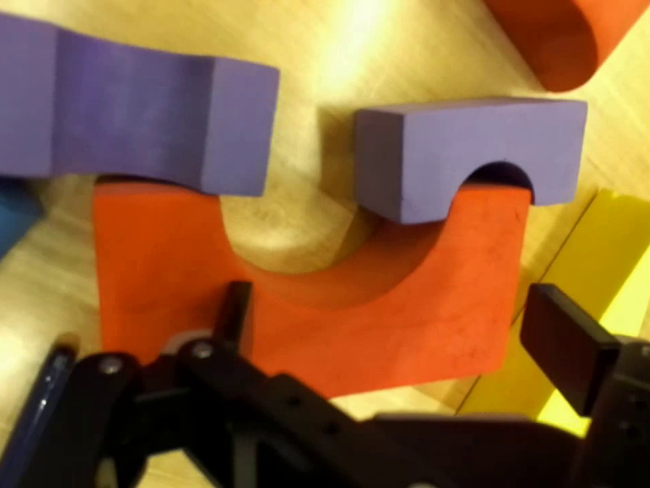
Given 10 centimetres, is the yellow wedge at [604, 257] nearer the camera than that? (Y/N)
N
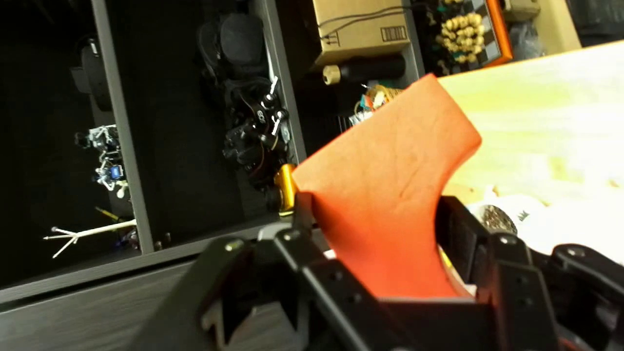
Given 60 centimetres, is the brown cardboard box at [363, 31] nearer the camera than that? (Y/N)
N
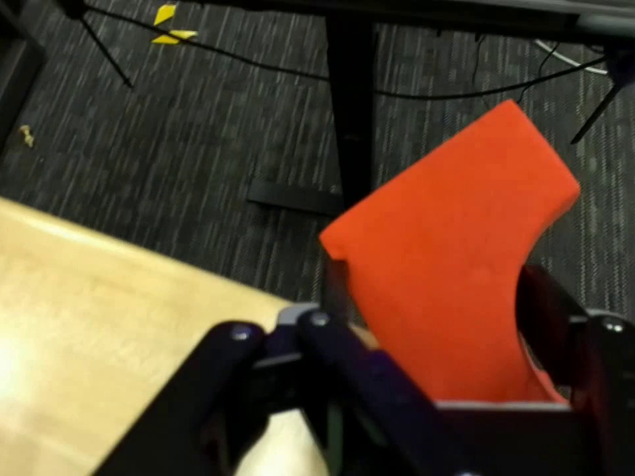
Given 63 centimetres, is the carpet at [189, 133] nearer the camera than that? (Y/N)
N
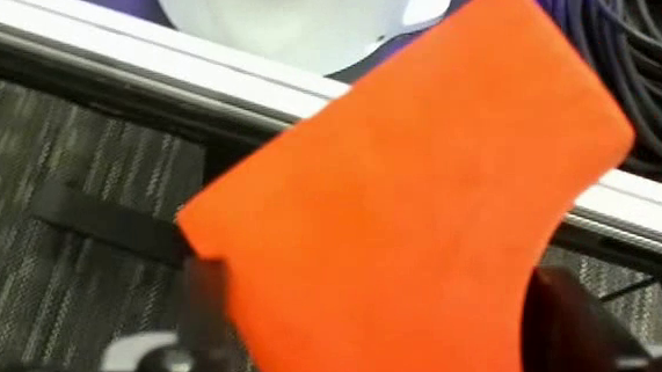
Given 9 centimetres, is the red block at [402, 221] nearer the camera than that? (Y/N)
N
